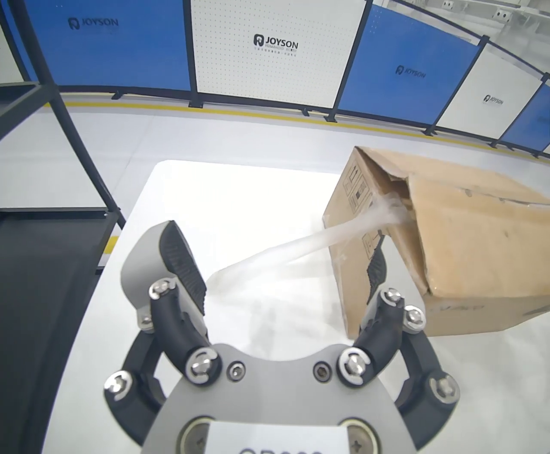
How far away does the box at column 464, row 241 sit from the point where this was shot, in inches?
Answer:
around 7.5 in
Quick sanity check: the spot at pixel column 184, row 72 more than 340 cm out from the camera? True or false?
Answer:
false
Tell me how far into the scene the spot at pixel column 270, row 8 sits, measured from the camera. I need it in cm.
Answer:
around 158.1 cm
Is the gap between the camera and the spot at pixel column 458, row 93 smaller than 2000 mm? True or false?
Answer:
false
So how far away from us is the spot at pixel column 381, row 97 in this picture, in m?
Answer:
around 2.323 m
